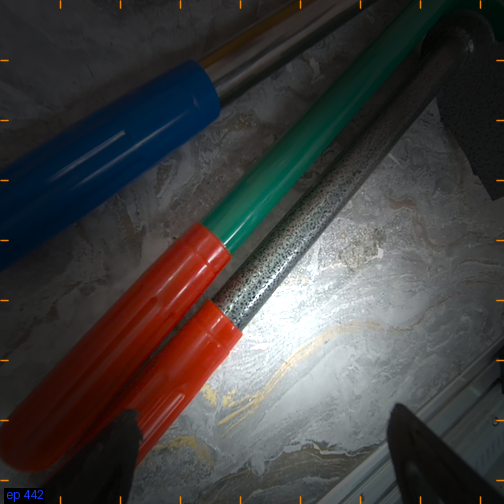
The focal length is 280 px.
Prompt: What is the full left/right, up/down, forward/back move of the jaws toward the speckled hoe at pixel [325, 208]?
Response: 3.4 cm to the right; 4.2 cm up; 8.4 cm forward

